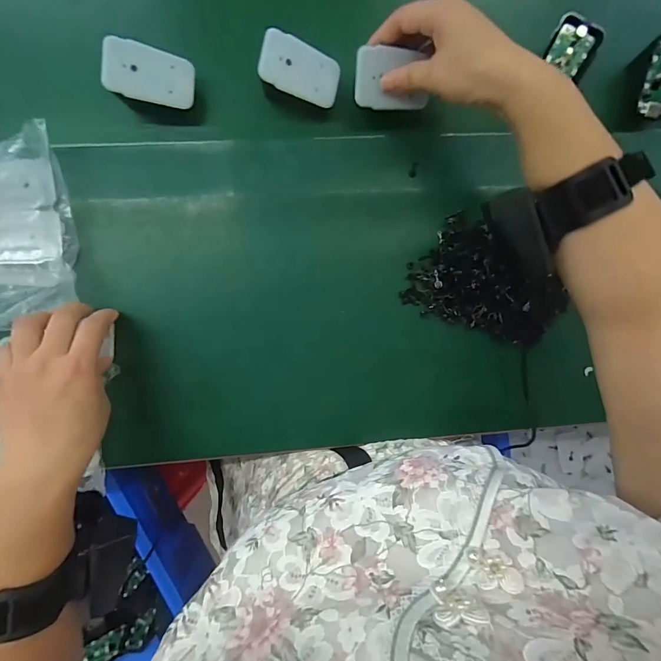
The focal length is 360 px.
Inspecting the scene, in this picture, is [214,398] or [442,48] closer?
[442,48]

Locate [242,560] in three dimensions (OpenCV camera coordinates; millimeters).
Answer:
(-52, 135, 212)

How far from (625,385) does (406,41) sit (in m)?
0.318

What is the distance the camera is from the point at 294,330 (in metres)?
0.456

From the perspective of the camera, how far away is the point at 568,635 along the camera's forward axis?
0.485 ft

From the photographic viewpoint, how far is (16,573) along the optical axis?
235 millimetres

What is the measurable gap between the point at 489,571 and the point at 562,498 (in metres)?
0.056

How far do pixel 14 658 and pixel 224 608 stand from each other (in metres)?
0.161

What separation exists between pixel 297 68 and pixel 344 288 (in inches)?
9.22

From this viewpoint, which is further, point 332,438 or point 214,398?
point 332,438

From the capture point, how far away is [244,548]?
0.714 feet

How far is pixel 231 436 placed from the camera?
0.413m

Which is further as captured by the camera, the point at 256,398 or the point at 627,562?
the point at 256,398

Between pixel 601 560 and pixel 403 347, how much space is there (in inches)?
12.10

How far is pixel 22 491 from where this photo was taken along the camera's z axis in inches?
9.36

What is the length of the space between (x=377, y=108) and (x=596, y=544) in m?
0.345

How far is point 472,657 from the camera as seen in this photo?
0.475 ft

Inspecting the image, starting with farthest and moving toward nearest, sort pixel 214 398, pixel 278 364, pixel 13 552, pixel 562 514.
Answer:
pixel 278 364, pixel 214 398, pixel 13 552, pixel 562 514

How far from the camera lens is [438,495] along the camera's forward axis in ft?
0.702

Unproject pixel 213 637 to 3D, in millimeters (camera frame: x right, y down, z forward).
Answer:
(-61, 161, 189)

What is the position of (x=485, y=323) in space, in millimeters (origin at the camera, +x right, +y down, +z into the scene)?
(153, -7, 359)

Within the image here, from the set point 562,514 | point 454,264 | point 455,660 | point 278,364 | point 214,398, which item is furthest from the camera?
point 278,364

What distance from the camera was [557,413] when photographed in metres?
0.354
